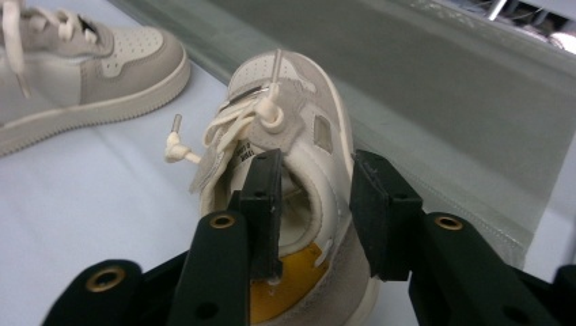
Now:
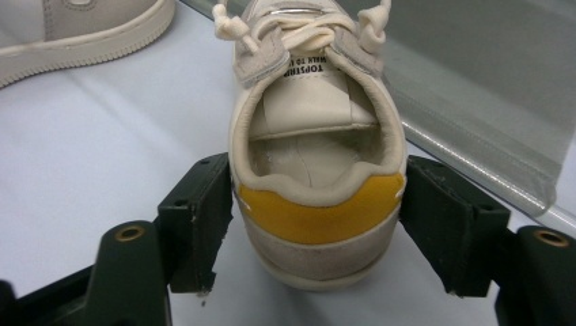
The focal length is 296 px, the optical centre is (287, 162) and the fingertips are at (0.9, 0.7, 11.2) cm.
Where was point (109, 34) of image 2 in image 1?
[132, 98]
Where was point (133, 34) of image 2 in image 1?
[152, 97]
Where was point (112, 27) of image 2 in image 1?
[135, 92]
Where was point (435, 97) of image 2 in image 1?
[416, 161]
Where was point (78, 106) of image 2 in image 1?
[99, 158]
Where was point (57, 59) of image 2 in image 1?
[87, 118]
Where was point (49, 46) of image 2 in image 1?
[82, 109]
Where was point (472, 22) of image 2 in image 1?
[459, 89]
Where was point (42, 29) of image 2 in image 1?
[78, 96]
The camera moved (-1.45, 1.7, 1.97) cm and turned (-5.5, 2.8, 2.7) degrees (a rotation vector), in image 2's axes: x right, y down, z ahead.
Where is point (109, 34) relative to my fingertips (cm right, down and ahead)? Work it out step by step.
Match in image 1: (132, 98)
Lens distortion: small
With the camera's turn undone = (132, 98) rotated by (5.5, -2.8, -2.7) degrees = (105, 73)
Shift in y = 73 − 34 = 39 px
Pixels from centre = 73 − 162 = -89 px
Depth = (focal length × move down − pixels from centre × move ahead) ÷ shift = (296 × 1.7 − (-89) × 1.97) ÷ 39 = (503.2 − (-175.33)) ÷ 39 = 678.53 ÷ 39 = 17.4 cm
Right of the camera ≈ -10.6 cm
Down from the camera ≈ -7.6 cm
Offset = (right, down, depth) − fingertips = (-10.6, -7.6, 17.4) − (0.9, 0.7, 11.2) = (-11.5, -8.3, 6.2) cm
Between the fingers? no
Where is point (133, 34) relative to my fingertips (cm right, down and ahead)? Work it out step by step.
Match in image 1: (152, 97)
Lens distortion: small
With the camera's turn undone = (152, 97) rotated by (5.5, -2.8, -2.7) degrees = (127, 72)
Shift in y = 72 − 34 = 38 px
Pixels from centre = 72 − 162 = -90 px
Depth = (focal length × move down − pixels from centre × move ahead) ÷ shift = (296 × 1.7 − (-90) × 1.97) ÷ 38 = (503.2 − (-177.3)) ÷ 38 = 680.5 ÷ 38 = 17.9 cm
Right of the camera = (x − centre x) × depth ÷ focal length = (133 − 287) × 17.9 ÷ 296 = -9.3 cm
Down from the camera = (y − centre y) × depth ÷ focal length = (34 − 162) × 17.9 ÷ 296 = -7.7 cm
Offset = (right, down, depth) − fingertips = (-9.3, -7.7, 17.9) − (0.9, 0.7, 11.2) = (-10.2, -8.4, 6.7) cm
Between the fingers? no
